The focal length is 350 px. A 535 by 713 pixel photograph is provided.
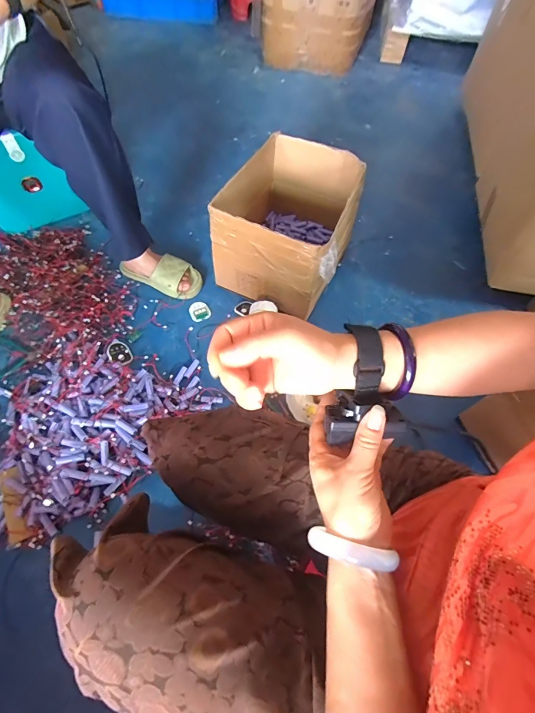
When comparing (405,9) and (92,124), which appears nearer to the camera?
(92,124)

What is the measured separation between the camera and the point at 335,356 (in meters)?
0.29

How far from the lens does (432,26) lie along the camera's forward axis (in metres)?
1.56

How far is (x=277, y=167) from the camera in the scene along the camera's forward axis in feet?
3.22

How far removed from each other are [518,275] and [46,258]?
4.068 feet

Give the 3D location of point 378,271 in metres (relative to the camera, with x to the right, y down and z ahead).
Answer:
(0.331, -0.256, 1.053)

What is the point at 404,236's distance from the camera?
1.12 metres

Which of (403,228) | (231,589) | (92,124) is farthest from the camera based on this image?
(403,228)

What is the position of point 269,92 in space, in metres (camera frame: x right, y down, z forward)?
(0.008, -1.061, 1.413)

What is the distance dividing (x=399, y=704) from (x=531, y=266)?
92.6 cm

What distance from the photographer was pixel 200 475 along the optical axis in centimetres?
42.4

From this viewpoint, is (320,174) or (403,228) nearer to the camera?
(320,174)

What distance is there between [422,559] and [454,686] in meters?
0.12

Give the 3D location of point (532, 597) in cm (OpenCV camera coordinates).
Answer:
(14.8, 13.5, 19.7)

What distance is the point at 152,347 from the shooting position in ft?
2.86

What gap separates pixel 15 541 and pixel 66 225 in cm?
86.7

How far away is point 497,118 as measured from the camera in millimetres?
1055

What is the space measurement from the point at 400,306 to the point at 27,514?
3.203 feet

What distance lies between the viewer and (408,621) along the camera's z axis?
0.915 ft

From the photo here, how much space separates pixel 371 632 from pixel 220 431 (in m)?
0.26

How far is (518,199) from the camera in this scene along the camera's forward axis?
0.87 metres

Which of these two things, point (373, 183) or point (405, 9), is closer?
point (373, 183)

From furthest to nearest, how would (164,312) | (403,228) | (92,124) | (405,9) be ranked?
(405,9) > (403,228) > (164,312) > (92,124)
